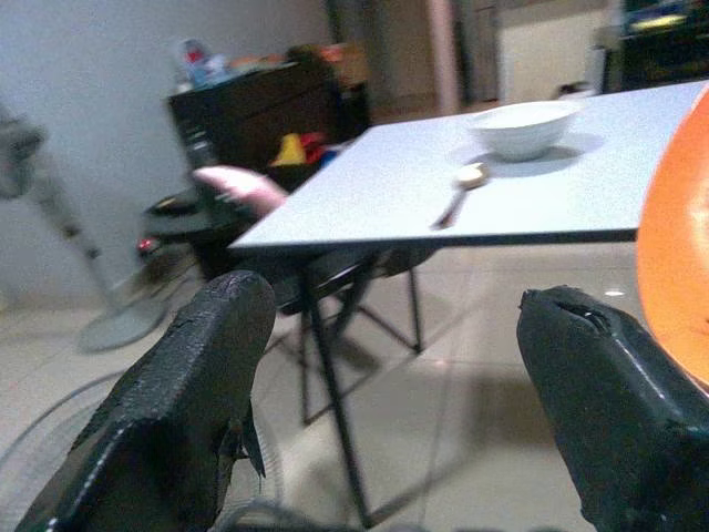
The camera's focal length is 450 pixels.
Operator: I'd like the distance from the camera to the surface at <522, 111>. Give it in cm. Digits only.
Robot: 73.6
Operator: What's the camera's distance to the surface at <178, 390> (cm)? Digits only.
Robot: 6.2
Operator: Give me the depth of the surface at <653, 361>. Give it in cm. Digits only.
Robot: 6.8
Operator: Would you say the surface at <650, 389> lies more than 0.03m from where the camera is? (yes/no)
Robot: yes
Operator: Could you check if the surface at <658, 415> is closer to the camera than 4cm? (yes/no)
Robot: no
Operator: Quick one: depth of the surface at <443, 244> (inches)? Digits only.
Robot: 19.8
